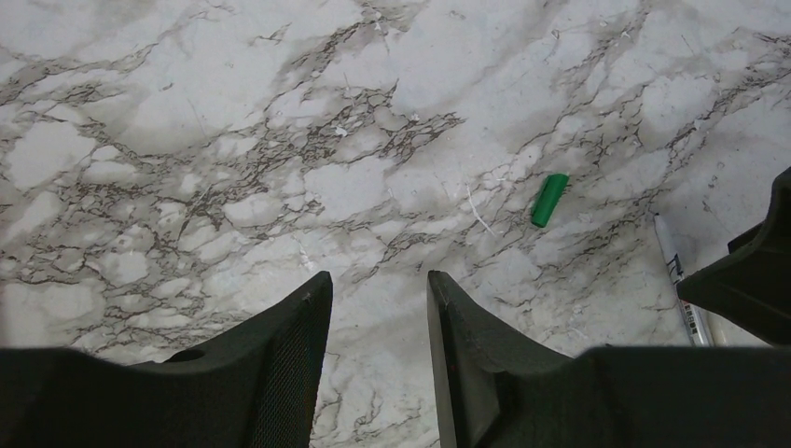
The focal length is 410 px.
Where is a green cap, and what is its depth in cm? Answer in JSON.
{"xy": [556, 182], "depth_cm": 29.3}
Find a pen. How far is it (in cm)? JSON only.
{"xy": [693, 317], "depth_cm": 30.2}
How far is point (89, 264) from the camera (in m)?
0.271
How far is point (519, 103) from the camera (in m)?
0.307
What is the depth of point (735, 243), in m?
0.278
